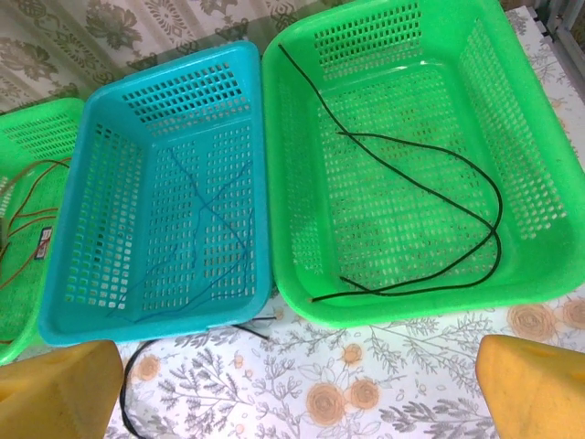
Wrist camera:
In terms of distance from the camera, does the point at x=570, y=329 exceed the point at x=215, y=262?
No.

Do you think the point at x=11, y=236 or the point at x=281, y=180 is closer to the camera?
The point at x=281, y=180.

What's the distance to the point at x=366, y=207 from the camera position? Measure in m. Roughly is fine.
Roughly 0.43 metres.

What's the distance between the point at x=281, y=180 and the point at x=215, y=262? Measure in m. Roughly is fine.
Roughly 0.16 metres.

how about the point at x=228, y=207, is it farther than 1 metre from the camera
No.

